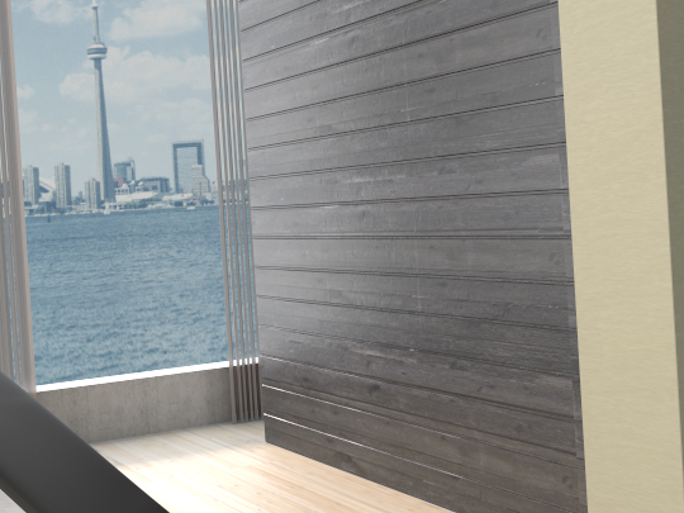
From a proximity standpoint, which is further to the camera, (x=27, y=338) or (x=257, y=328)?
(x=257, y=328)

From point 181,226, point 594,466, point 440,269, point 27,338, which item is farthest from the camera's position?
point 181,226

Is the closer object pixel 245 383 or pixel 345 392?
pixel 345 392

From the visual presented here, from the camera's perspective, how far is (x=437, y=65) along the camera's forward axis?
354 cm

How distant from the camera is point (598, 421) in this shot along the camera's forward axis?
174 cm

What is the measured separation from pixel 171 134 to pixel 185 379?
1153 inches

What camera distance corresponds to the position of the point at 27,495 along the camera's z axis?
2.76m

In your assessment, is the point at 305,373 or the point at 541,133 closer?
the point at 541,133

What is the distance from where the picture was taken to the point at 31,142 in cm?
3392

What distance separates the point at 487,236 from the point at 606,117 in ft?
5.70

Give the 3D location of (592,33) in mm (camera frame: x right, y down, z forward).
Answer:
(370, -331, 1682)

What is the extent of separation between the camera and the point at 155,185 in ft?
111

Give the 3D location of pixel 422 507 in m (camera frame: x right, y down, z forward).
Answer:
(0.26, 0.82, 3.73)

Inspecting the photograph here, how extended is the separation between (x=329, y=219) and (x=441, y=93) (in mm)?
856

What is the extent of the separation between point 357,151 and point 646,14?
2.44 meters

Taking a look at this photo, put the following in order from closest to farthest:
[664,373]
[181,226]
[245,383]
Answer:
1. [664,373]
2. [245,383]
3. [181,226]

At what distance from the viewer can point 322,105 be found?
4199mm

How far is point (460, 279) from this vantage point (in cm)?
354

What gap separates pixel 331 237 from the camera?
13.9ft

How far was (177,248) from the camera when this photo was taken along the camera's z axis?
34071 millimetres

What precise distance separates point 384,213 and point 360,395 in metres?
0.70

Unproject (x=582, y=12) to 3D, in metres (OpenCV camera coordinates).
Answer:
(0.36, -0.37, 1.70)

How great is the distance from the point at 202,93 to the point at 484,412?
3117 cm
